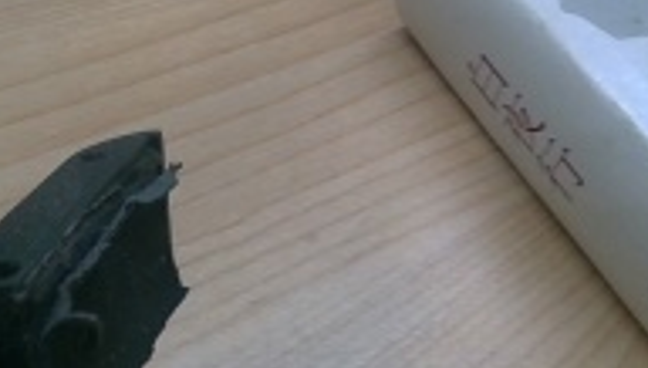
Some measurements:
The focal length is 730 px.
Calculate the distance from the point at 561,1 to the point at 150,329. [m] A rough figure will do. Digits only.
0.11
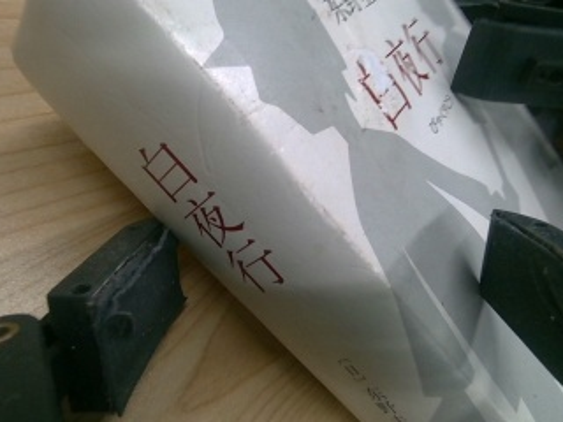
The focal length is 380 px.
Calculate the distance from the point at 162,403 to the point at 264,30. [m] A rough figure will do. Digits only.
0.09
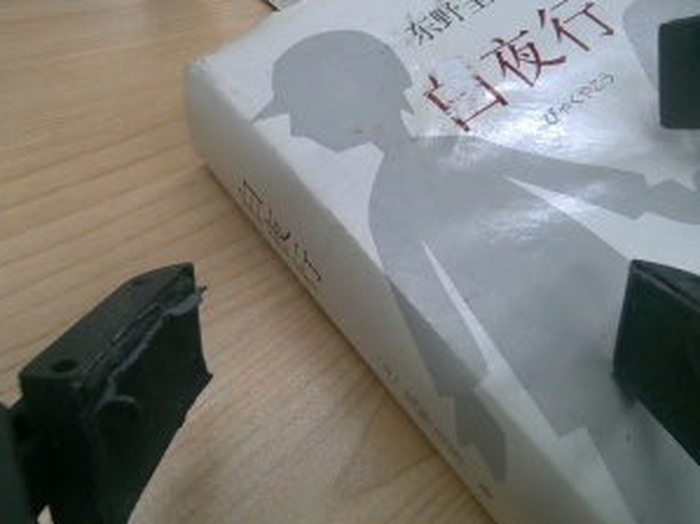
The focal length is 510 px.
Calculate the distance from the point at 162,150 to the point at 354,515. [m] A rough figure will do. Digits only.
0.13
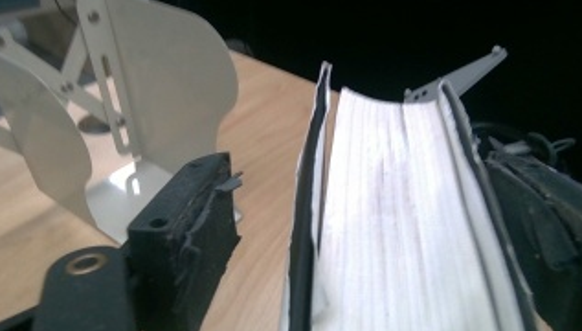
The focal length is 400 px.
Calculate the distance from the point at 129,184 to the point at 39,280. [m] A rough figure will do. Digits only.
0.11
